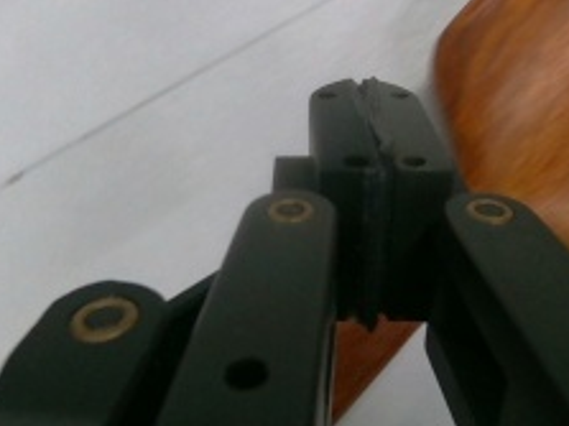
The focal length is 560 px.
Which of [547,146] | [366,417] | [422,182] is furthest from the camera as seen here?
[366,417]

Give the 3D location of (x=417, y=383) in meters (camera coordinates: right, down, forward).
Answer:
(0.036, 0.047, 0.152)

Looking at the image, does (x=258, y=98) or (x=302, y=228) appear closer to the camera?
(x=302, y=228)

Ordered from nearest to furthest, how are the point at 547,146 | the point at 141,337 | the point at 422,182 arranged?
1. the point at 141,337
2. the point at 422,182
3. the point at 547,146

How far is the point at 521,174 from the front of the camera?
12.3 cm

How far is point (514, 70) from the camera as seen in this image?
12.3 centimetres

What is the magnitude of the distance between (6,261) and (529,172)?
5.33 inches

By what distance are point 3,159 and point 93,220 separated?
0.030 meters

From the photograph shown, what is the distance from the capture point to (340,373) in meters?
0.125

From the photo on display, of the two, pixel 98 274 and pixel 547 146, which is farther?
pixel 98 274

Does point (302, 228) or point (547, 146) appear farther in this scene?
point (547, 146)

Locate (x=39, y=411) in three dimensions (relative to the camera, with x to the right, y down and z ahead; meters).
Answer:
(-0.023, 0.019, 0.055)

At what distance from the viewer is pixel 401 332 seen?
13.2 cm

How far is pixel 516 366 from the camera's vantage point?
60mm

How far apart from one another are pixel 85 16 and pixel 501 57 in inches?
4.53

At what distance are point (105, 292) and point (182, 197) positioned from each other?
0.087m

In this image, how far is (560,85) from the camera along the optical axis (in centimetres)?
12.0

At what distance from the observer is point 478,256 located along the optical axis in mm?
71

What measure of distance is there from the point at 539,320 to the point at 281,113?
0.361 ft

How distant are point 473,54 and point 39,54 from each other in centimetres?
11.8

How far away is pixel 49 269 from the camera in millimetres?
154

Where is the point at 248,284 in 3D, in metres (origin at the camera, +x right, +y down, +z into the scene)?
(-0.004, 0.009, 0.068)

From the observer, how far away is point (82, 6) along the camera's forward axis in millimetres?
160
